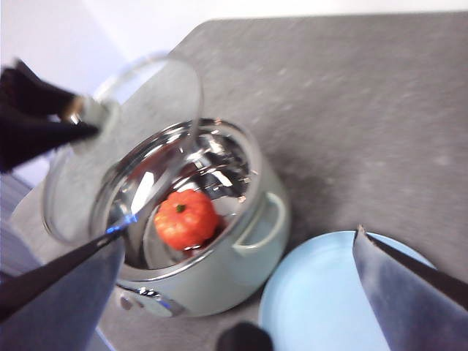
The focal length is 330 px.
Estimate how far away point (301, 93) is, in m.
0.62
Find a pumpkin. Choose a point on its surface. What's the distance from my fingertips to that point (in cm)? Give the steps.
Where the fingertips would meet: at (239, 238), depth ≈ 13.4 cm
Pumpkin: at (186, 218), depth ≈ 40.0 cm
Ahead = object depth − fingertip depth = 40.0 − 13.4 = 26.6 cm
Right of the fingertips ≈ -6.4 cm
Down from the fingertips ≈ 2.7 cm
Straight-line distance = √(ahead² + right² + down²) = √(26.6² + (-6.4)² + 2.7²) = 27.5 cm
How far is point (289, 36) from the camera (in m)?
0.77
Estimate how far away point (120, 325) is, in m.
0.48
